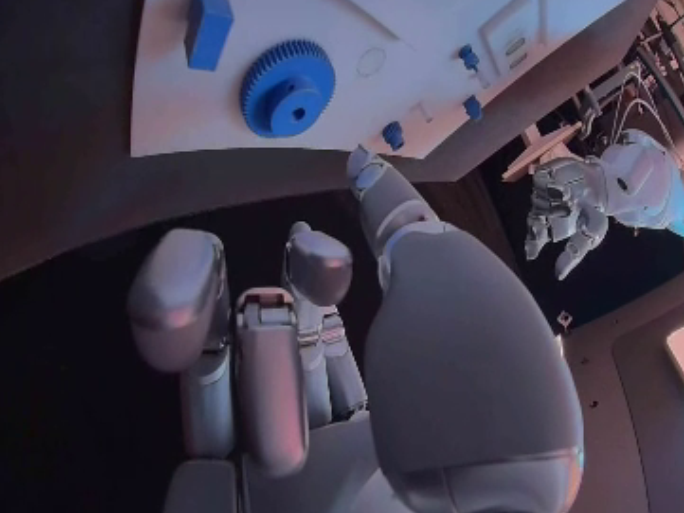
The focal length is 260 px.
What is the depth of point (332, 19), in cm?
11.3
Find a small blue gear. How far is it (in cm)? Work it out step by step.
Position in the image: (292, 82)
Edges: (288, 42), (288, 135)
Size in pixels = 135 - 42 = 93 px
Real size: about 4.5 cm
Distance from the camera = focal length * real size / size in pixels = 260 * 4.5 / 93 = 12.6 cm
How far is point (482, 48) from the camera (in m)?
0.198
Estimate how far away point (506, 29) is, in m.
0.169
